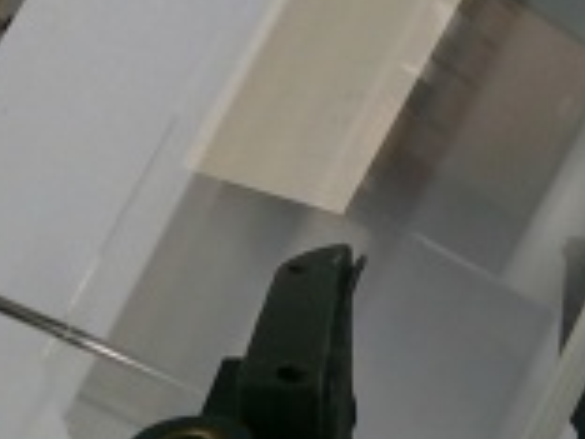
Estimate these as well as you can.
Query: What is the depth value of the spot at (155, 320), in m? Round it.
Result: 0.27 m
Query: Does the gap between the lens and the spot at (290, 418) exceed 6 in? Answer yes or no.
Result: no
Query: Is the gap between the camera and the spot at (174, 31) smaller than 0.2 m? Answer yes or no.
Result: no
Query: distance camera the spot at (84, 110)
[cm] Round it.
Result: 37 cm
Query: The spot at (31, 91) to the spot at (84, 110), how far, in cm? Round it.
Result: 6 cm
